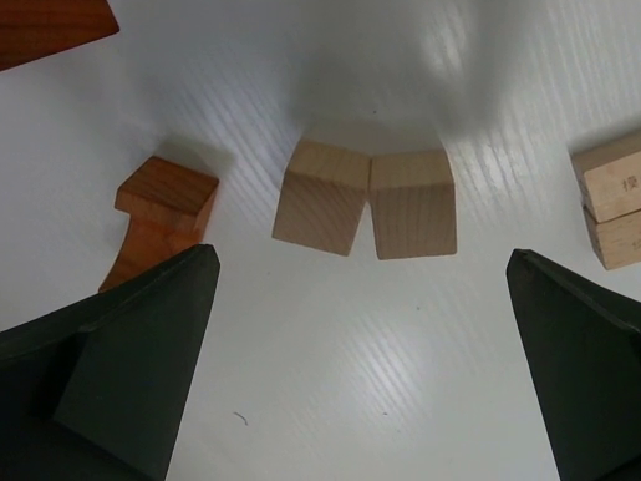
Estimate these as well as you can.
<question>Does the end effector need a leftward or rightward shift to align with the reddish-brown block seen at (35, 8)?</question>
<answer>left</answer>
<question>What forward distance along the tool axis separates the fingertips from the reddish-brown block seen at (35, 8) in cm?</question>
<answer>6.8cm</answer>
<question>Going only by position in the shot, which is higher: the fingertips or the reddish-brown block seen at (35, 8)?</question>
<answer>the reddish-brown block seen at (35, 8)</answer>
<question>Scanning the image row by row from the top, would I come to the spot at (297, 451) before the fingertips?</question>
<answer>no</answer>
